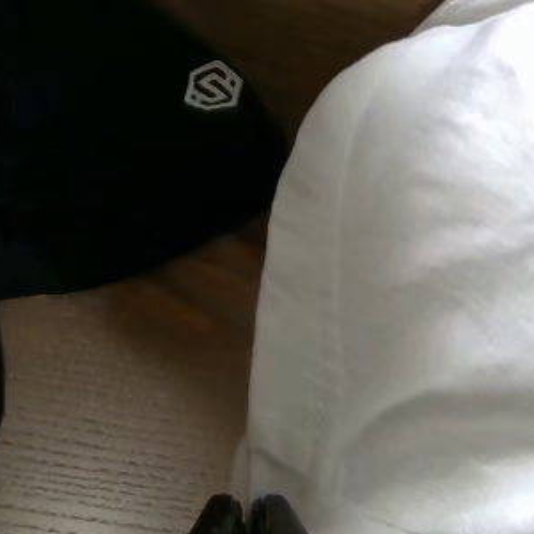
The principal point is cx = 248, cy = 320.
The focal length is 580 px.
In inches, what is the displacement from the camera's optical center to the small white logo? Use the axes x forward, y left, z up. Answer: (7.4, 0.4, 3.1)
